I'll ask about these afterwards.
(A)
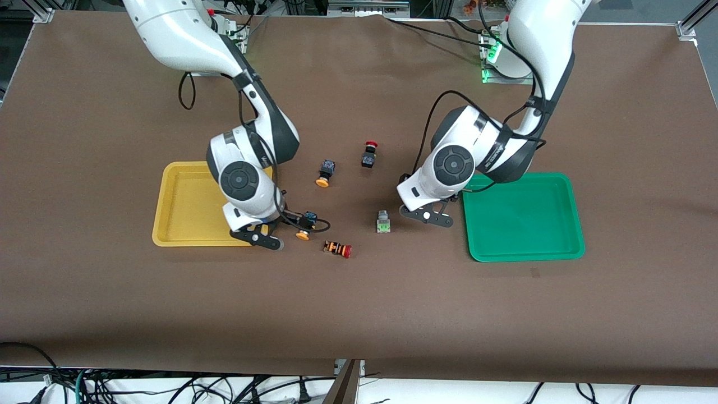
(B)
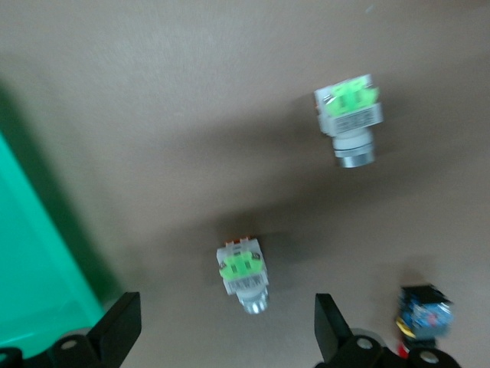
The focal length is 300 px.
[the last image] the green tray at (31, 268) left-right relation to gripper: left
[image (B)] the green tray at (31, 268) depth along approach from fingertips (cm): 10
